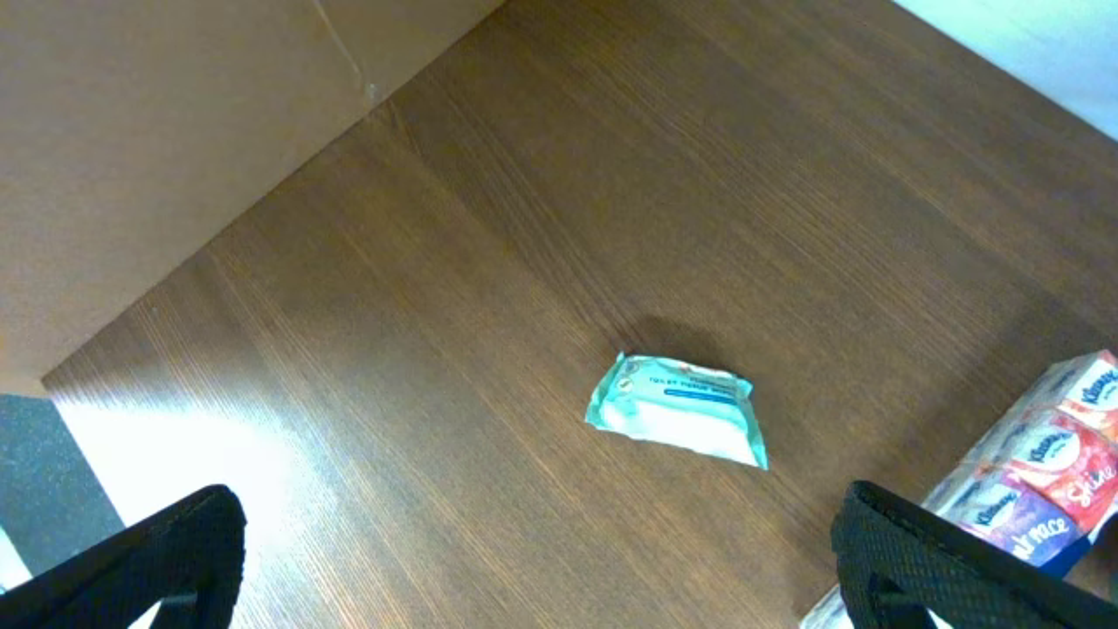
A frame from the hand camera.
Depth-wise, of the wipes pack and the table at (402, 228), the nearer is the wipes pack.
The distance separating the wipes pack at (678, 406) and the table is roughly 0.287 metres.
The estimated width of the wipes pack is 0.059 metres.
